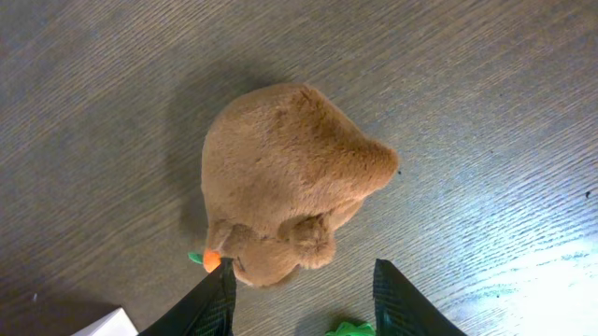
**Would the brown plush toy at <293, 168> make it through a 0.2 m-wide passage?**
yes

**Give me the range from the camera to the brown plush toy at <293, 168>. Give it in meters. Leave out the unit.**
0.134

